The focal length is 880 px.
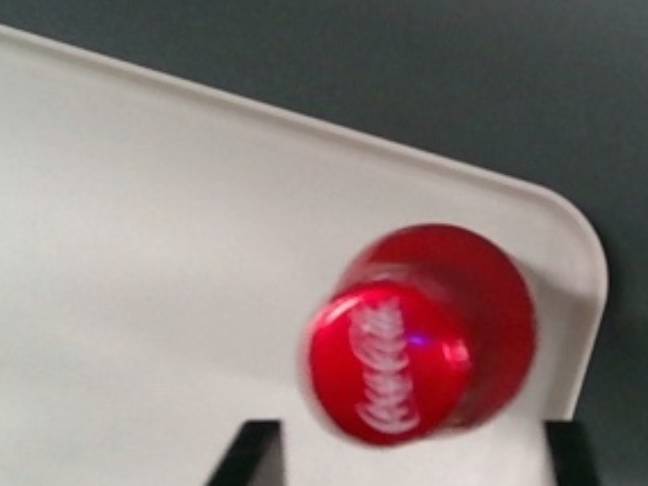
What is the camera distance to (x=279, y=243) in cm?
33.7

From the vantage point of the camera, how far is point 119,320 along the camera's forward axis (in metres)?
0.348

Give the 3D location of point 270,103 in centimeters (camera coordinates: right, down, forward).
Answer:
(-2.0, -5.4, 34.0)

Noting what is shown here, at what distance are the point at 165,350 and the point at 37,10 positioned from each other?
14.3cm

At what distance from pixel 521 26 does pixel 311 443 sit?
0.174 m

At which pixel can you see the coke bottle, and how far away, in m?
(418, 359), 0.144 m

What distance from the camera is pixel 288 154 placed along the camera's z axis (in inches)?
13.31

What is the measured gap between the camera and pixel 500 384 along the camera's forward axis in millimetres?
200

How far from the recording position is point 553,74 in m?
0.319

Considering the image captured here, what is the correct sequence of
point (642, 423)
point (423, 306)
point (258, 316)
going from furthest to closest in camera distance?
point (258, 316)
point (642, 423)
point (423, 306)

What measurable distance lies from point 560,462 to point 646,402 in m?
0.200

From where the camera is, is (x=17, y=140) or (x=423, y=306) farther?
(x=17, y=140)

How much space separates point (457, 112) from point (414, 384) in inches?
7.80

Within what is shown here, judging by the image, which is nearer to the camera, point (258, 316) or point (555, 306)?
point (555, 306)

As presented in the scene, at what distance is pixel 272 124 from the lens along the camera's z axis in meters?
0.340

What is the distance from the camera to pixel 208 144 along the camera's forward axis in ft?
1.129

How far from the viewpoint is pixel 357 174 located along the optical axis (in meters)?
0.332

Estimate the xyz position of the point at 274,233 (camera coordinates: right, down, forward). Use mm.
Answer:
(-17, -4, 338)
